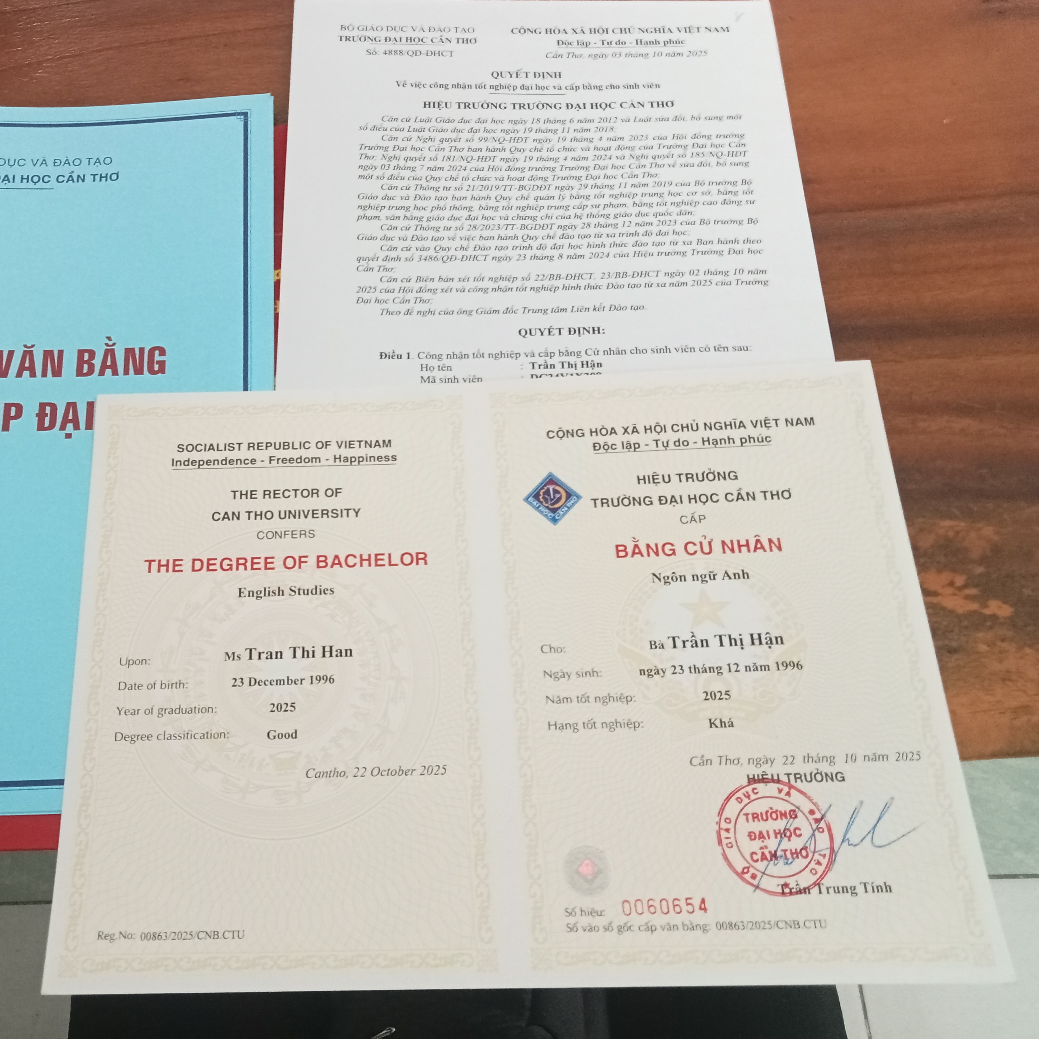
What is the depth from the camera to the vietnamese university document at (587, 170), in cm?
44.7
